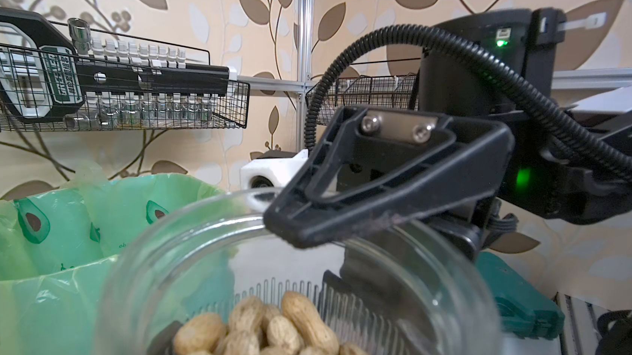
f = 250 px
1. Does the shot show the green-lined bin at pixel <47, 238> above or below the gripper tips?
above
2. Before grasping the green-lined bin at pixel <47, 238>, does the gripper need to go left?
yes
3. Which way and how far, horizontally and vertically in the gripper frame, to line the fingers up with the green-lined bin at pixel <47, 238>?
28.9 cm to the left, 9.4 cm down
